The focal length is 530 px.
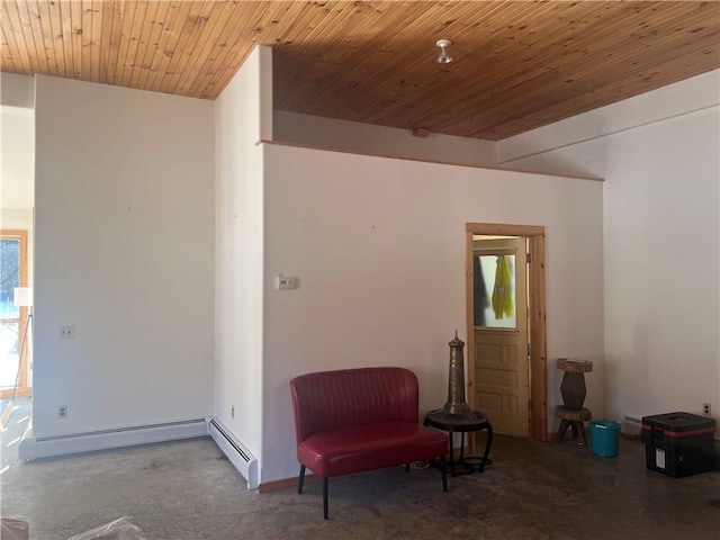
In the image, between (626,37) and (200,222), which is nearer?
(626,37)

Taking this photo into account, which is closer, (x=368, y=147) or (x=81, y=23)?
(x=81, y=23)

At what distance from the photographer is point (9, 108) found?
4578mm

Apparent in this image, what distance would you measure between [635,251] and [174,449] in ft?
15.3

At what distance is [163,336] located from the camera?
16.3 ft

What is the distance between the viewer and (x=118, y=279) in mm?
4797

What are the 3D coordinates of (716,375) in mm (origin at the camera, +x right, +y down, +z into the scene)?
(2997, 885, 4438)

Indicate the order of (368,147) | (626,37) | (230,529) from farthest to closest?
1. (368,147)
2. (626,37)
3. (230,529)

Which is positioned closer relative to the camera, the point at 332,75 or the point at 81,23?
the point at 81,23

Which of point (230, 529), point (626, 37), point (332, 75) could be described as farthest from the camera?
point (332, 75)

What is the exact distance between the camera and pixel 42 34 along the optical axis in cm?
378

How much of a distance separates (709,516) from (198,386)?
13.7ft

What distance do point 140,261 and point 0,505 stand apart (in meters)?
2.17

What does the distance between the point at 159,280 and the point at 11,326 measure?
375 centimetres

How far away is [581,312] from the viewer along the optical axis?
17.1 ft

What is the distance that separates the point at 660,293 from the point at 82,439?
5.34 meters

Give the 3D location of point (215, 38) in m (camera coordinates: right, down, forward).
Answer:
(-1.06, -1.69, 3.86)

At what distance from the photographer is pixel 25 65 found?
172 inches

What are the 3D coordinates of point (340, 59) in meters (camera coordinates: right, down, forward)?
(-0.16, -1.70, 4.24)

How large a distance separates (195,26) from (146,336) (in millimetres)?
2749

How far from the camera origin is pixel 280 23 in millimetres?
3615

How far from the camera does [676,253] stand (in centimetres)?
475

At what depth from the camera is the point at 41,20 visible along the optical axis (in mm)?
3594
